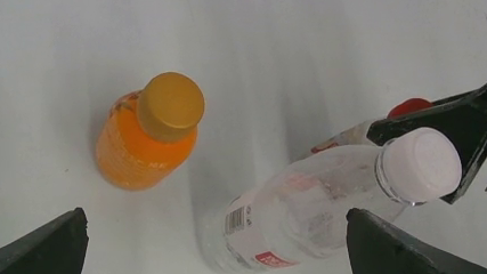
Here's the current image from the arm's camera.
range to the bottle at column 146, row 139 from gripper tips: 15.1 centimeters
the red cap sideways distance from gripper: Right by 14.1 centimeters
lateral correction for the reddish label at column 268, row 257: Right
